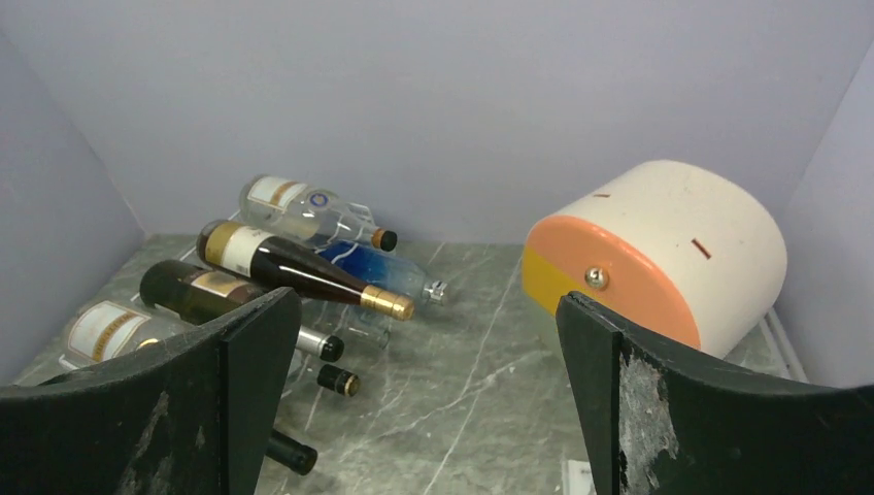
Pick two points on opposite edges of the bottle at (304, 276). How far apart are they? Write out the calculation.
Physical size ≈ 5.6 cm
Opposite edges: (299, 293), (313, 252)
Size in the image = √((313 − 299)² + (293 − 252)²) = 43 px
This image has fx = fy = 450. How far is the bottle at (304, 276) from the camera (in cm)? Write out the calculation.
Depth = focal length × physical size / size in the image = 450 × 5.6 / 43 = 58.6 cm
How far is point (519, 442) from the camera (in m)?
0.54
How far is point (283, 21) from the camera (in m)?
0.61
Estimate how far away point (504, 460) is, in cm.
52.4
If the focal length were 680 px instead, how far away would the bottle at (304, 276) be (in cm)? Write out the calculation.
Depth = focal length × physical size / size in the image = 680 × 5.6 / 43 = 88.6 cm
